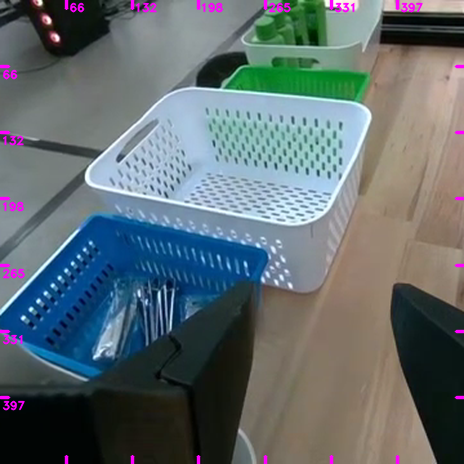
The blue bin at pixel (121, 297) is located 264 millimeters from the end effector's fingertips.
